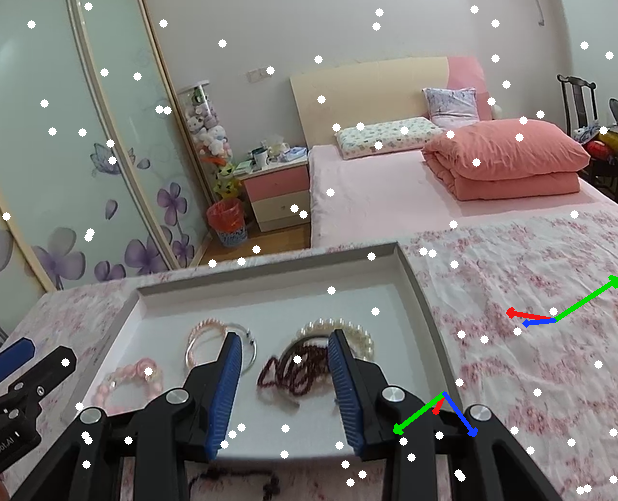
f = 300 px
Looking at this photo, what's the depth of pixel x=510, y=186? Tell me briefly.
3.1 ft or so.
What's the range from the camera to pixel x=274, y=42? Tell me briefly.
It's about 5.7 ft away.
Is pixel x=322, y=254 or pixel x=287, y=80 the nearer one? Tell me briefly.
Pixel x=322, y=254 is closest.
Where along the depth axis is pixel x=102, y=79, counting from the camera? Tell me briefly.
It's 3.7 ft away.
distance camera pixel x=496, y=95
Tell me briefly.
5.9 ft.
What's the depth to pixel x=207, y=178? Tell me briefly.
It's 6.8 ft away.
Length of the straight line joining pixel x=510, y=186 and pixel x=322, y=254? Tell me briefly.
That's roughly 3.3 ft.
